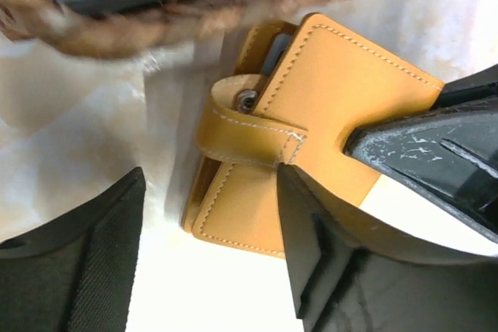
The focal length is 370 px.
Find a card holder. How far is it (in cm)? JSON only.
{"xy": [340, 85], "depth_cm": 14.3}
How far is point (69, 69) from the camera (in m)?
0.129
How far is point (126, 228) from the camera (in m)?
0.109
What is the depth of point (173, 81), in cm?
15.2
